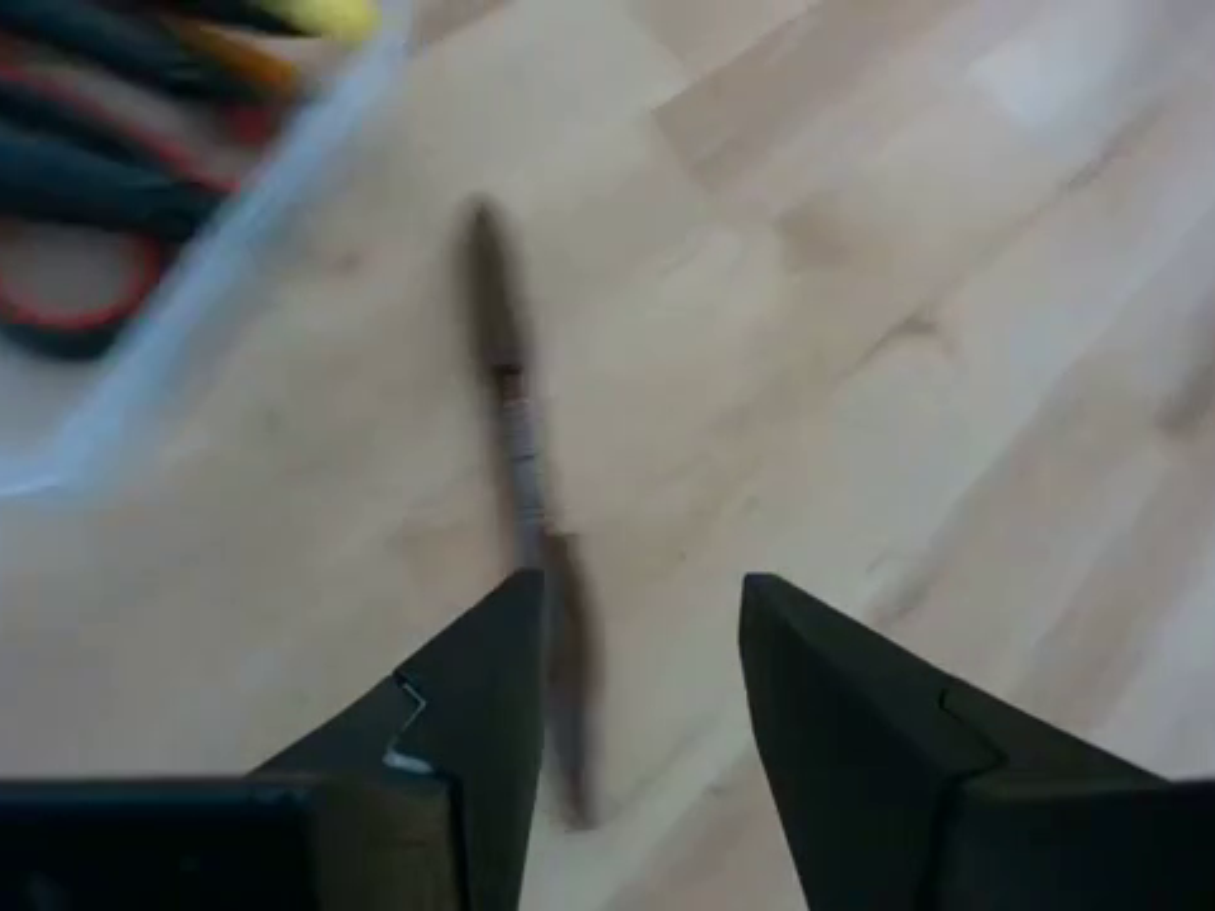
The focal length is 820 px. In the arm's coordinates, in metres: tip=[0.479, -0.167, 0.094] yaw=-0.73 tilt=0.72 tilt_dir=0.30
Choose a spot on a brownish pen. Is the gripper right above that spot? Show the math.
Brownish pen: at (568, 722)
Where the gripper would land: (477, 633)
Offset right in the picture ≈ 0.019 m
Offset up in the picture ≈ -0.019 m
Picture right, in the arm's axes = (cos(yaw), sin(yaw)) = (cos(-0.73), sin(-0.73)) = (0.745, -0.667)
Picture up, in the arm's axes = (-sin(yaw), cos(yaw)) = (0.667, 0.745)
Move = offset right · picture right + offset up · picture up = 0.019 · (0.745, -0.667) + (-0.019) · (0.667, 0.745) = (0.001, -0.027) m
Goal = tip + move = (0.479, -0.167) + (0.001, -0.027) = (0.480, -0.194) m
Distance to move = √(0.001² + (-0.027)²) = 0.027 m
Lined up (within 0.02 m)? 0.027 ≥ 0.02, so no
